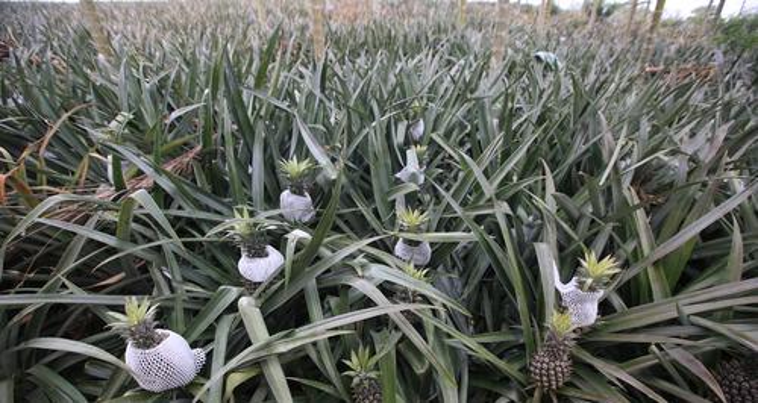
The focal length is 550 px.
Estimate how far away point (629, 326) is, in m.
0.832
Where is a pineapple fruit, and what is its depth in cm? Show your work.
Location: (156, 350)
Edges: (126, 300), (185, 384)
Span in the image = √((185 − 126)² + (384 − 300)²) = 103 px
Real span ≈ 13.0 cm
Distance from the camera = focal length × real span / span in the image = 550 × 13.0 / 103 = 69.4 cm
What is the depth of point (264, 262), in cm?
83.0
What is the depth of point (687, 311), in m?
0.815
